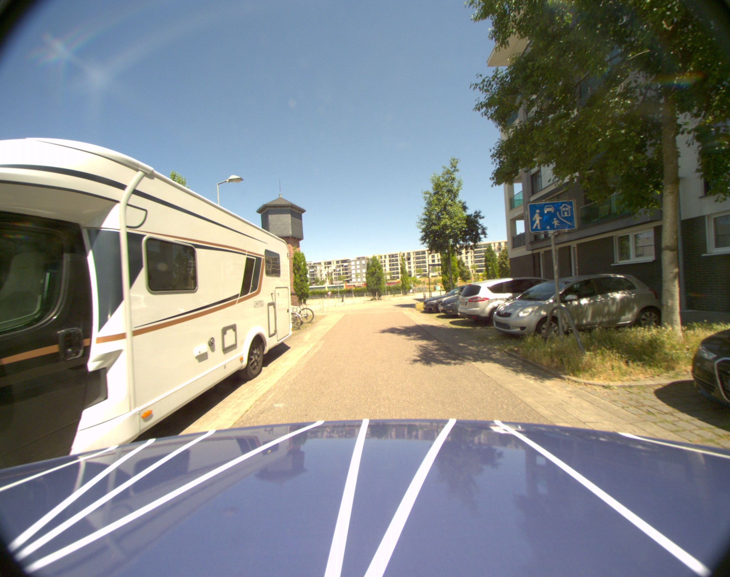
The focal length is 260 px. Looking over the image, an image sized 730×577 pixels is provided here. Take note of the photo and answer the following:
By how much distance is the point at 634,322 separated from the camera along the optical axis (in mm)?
6119

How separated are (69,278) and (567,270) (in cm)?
1765

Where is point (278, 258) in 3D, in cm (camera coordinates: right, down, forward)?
(-205, -76, 599)

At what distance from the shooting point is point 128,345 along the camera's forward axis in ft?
7.22

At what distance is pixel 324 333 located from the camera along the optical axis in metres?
9.86

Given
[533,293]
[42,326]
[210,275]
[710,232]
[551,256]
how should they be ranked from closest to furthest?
[42,326] < [210,275] < [533,293] < [710,232] < [551,256]

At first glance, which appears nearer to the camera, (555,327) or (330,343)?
(555,327)

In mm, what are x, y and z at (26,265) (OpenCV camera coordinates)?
(-2268, -171, 1711)

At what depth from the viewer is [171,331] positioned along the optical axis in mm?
2659

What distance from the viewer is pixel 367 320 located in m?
13.3

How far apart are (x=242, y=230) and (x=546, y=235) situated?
5.78 metres

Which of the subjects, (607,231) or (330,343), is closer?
(330,343)

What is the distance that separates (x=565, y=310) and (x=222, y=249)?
7312 mm

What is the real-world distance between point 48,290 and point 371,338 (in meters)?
7.34

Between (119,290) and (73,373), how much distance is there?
0.66 meters

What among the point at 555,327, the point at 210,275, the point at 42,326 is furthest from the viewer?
the point at 555,327

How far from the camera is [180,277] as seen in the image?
2.95 m

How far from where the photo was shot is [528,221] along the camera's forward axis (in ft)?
17.0

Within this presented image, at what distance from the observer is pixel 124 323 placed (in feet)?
7.15

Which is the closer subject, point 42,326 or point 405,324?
point 42,326

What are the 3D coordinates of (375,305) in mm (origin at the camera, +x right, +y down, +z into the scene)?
(865, 1278, 23526)

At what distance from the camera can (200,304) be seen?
10.4 feet

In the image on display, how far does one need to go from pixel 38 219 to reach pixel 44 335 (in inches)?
30.5
